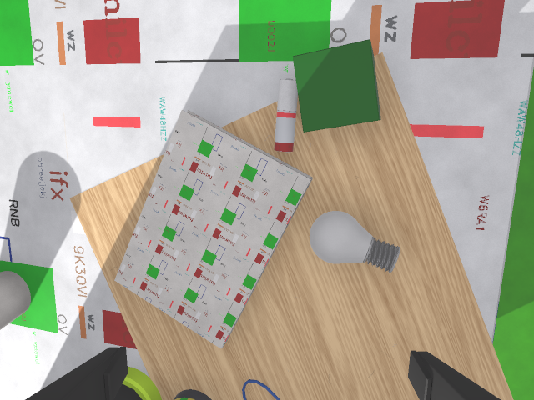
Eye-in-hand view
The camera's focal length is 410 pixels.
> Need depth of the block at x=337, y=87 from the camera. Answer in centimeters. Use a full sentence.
Relative to the camera, the block at x=337, y=87 sits at a depth of 29.9 centimetres.
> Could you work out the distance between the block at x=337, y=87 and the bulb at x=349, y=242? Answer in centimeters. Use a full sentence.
The estimated distance from the bulb at x=349, y=242 to the block at x=337, y=87 is 13.2 centimetres.
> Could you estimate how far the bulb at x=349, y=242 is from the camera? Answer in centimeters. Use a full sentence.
The distance between the lens and the bulb at x=349, y=242 is 35.2 centimetres.
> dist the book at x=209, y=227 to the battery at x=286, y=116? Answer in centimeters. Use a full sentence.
The Euclidean distance from the book at x=209, y=227 to the battery at x=286, y=116 measures 13.9 centimetres.
